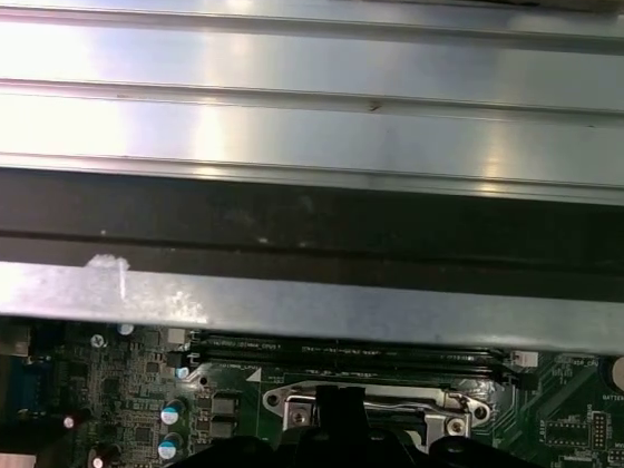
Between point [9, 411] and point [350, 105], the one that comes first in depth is point [9, 411].
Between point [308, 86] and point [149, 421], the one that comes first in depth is point [149, 421].
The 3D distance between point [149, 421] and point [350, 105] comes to 185 mm.
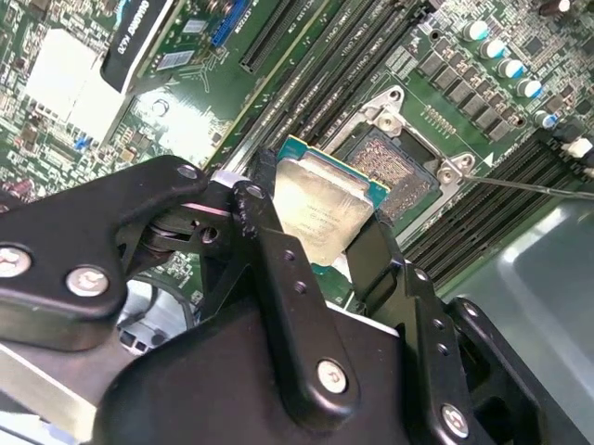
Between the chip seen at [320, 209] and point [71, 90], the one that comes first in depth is the chip seen at [320, 209].
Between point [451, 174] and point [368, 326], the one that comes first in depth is point [368, 326].
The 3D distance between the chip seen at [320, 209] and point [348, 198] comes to 11 mm.
